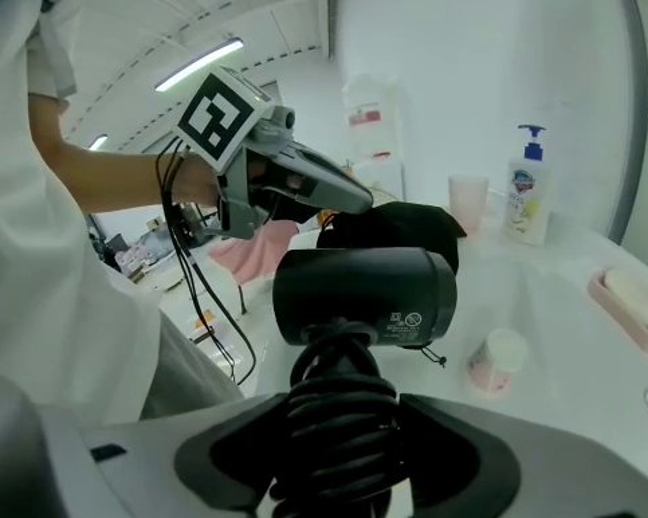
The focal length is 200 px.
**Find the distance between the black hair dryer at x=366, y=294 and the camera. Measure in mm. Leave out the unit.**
118

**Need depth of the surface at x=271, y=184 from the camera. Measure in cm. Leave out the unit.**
18.6

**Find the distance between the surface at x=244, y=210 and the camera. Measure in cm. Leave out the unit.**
20.7

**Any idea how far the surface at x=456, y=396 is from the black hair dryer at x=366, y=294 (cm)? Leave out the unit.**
23.8

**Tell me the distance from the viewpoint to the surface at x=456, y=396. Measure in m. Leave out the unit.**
0.201

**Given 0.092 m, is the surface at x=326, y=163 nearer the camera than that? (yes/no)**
no

